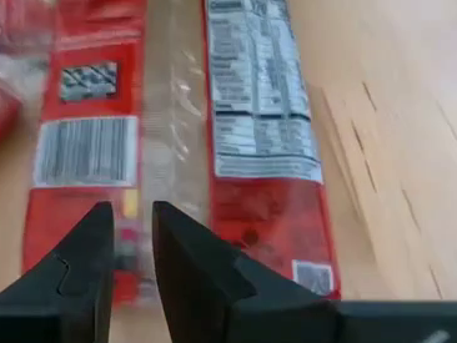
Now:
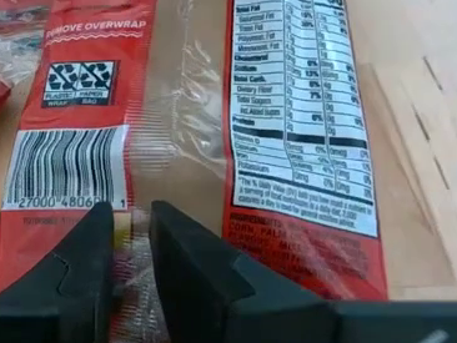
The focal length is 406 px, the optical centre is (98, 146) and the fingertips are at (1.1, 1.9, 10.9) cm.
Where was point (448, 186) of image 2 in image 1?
[376, 189]
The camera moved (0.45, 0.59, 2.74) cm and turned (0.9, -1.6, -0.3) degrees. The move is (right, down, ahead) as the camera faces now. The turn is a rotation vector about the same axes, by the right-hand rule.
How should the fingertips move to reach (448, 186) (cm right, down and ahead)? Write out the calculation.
Match in image 1: (376, 189)
Lens distortion: small
With the camera's turn undone = (376, 189) rotated by (-0.9, 1.6, 0.3) degrees = (393, 198)
Shift in x = 393 - 448 = -55 px
Pixels from centre = 393 - 98 = 295 px
Depth = (focal length * move right - pixels from centre * move ahead) / shift = (406 * 0.45 - 295 * 2.74) / (-55) = (182.7 - 808.3) / (-55) = -625.6 / (-55) = 11.4 cm
Right of the camera ~ 10.0 cm
Down from the camera ~ 1.1 cm
From the fingertips = (right, down, depth) - fingertips = (10.0, 1.1, 11.4) - (1.1, 1.9, 10.9) = (8.9, -0.8, 0.5) cm
Between the fingers? no
